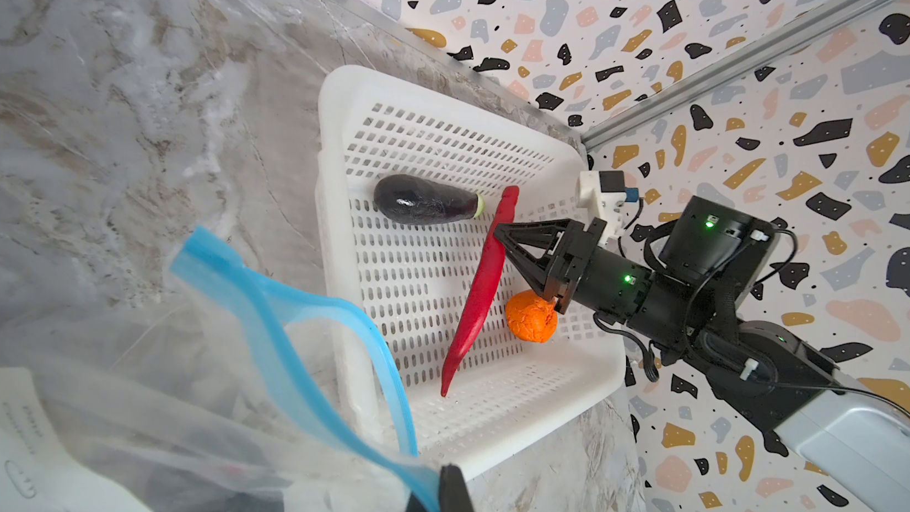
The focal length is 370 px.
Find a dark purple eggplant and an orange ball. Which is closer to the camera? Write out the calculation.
Dark purple eggplant: at (414, 201), depth: about 34.2 cm
Orange ball: at (531, 313), depth: about 43.1 cm
Depths: 34.2 < 43.1
Closer to the camera: dark purple eggplant
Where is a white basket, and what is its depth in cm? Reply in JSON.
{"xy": [392, 128], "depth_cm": 30.0}
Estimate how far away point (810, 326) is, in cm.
55.0
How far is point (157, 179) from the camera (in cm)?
25.2
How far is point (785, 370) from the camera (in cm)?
27.5
